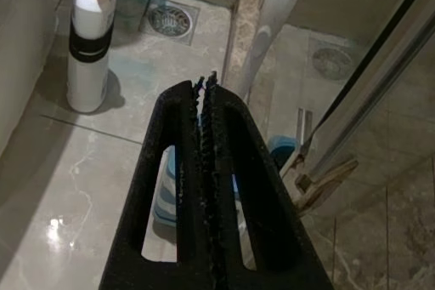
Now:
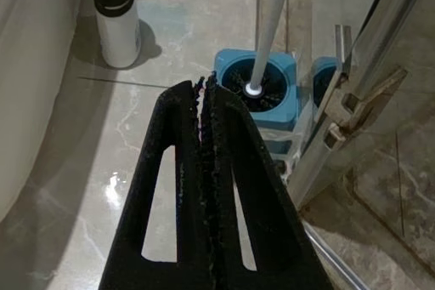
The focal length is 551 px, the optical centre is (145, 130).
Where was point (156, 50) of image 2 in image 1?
[120, 101]
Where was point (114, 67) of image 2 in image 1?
[76, 111]
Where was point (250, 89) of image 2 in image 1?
hidden
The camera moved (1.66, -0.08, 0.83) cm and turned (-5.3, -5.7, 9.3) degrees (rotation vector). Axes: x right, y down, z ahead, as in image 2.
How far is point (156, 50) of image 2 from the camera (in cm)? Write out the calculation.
Same point in image 1: (120, 101)
Lens distortion: small
Corrected for the turn = (120, 101) rotated by (5.3, 5.7, -9.3) degrees = (166, 50)
Shift in x = 166 - 156 = 10 px
Pixels from centre = 166 - 145 = 21 px
Depth = (focal length × move right - pixels from centre × move ahead) / shift = (551 × 1.66 - 21 × 0.83) / 10 = (914.66 - 17.43) / 10 = 897.23 / 10 = 89.7 cm
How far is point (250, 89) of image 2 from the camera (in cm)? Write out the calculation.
Same point in image 1: hidden, so can't triangulate
Depth by eye ≈ 65.8 cm
